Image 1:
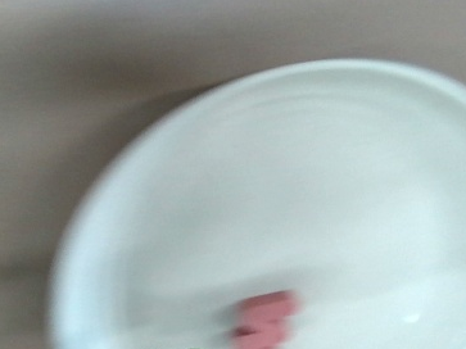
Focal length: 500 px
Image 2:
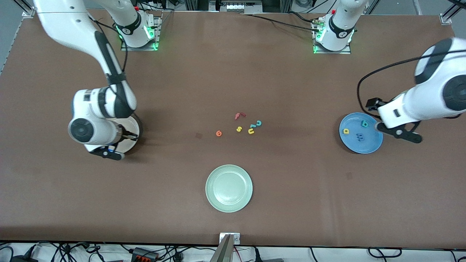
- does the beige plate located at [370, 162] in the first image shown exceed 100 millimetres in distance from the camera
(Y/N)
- Y
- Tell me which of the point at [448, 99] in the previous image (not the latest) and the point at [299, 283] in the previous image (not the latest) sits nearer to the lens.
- the point at [448, 99] in the previous image (not the latest)
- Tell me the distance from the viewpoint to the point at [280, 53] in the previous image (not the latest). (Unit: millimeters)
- 186 millimetres
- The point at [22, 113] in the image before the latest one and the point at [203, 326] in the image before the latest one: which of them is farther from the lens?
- the point at [203, 326] in the image before the latest one
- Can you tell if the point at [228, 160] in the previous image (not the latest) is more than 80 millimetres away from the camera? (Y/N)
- Y
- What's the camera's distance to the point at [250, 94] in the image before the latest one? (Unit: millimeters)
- 176 millimetres
